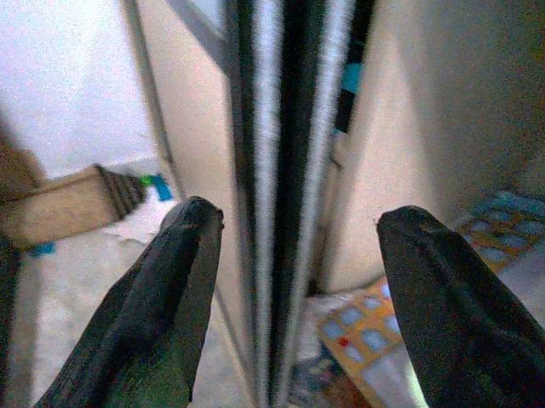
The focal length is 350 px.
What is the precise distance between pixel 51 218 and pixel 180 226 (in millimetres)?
1102

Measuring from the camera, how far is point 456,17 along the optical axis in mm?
295

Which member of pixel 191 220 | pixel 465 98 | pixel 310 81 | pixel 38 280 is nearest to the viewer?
pixel 191 220

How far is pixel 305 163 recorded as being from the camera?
22.9 cm

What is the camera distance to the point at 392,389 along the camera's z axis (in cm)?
41.2

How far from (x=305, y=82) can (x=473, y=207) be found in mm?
495

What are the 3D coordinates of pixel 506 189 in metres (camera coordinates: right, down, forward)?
(0.393, -0.020, 0.578)

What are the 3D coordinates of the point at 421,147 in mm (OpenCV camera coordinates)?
(172, -63, 396)

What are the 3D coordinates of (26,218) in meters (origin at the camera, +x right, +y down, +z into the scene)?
(-0.707, 0.046, 0.988)

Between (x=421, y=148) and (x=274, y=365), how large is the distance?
359mm

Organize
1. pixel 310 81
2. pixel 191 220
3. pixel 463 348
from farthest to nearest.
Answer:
1. pixel 310 81
2. pixel 191 220
3. pixel 463 348

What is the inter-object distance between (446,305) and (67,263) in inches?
43.23

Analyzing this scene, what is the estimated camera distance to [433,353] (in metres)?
0.072

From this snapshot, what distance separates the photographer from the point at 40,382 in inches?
30.22

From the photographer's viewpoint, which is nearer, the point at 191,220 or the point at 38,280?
the point at 191,220

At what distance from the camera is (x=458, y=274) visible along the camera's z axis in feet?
0.217

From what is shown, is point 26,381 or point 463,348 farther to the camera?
point 26,381

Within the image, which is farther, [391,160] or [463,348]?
[391,160]

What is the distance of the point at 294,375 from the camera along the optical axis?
1.805 ft

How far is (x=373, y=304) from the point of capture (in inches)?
20.29

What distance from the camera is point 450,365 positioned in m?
0.066

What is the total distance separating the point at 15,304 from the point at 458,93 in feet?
3.484

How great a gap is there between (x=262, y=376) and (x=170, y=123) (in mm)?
581
